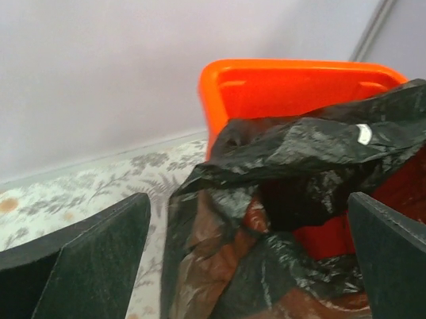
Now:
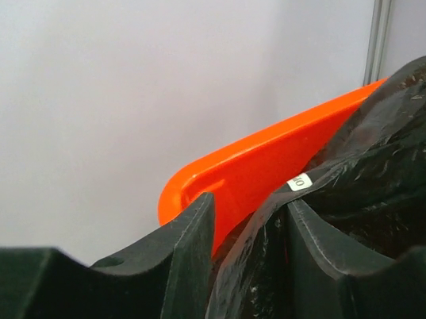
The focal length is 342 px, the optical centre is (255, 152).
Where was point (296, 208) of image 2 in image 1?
on the gripper
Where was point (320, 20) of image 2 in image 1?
[324, 23]
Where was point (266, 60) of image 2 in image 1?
[274, 34]
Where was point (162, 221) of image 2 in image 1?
[204, 83]
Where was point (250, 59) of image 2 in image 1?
[264, 27]
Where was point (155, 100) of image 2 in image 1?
[184, 22]
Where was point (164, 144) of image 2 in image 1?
[172, 64]
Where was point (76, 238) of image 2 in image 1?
[65, 112]
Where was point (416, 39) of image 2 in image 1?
hidden
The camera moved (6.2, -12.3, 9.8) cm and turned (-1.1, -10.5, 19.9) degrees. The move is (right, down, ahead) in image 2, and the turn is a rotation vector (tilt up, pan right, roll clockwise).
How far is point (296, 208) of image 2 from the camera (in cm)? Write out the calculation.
In image 1: it moves with the camera, so can't triangulate
Depth ≈ 12.2 cm
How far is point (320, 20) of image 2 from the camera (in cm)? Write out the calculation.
In image 1: (324, 23)
Lens distortion: small
Corrected for the turn = (324, 23) rotated by (1.1, 10.5, -19.9) degrees = (339, -18)
Parallax in y = -18 - 20 = -38 px
Pixels from centre = -18 - 152 = -170 px
Depth = (focal length · move down - pixels from centre · move ahead) / parallax = (342 · (-12.3) - (-170) · 9.8) / (-38) = (-4206.6 - (-1666)) / (-38) = -2540.6 / (-38) = 66.9 cm
